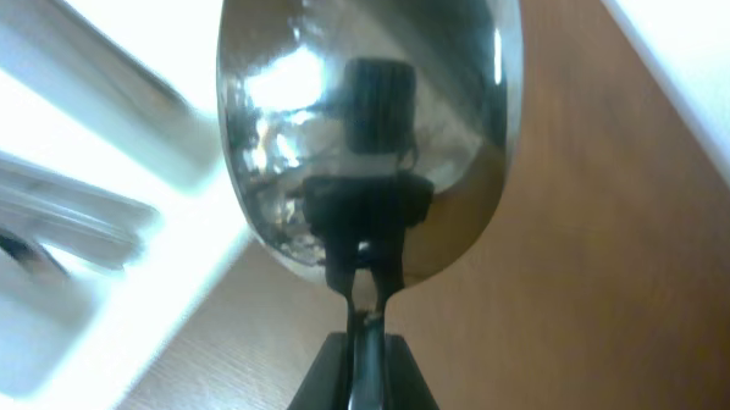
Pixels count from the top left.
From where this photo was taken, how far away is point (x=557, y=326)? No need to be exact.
31 cm
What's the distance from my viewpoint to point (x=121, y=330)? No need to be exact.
21 cm
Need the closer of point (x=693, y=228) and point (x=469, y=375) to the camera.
point (x=469, y=375)
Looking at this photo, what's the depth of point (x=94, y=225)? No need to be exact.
20 cm
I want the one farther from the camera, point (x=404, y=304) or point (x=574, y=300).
point (x=574, y=300)
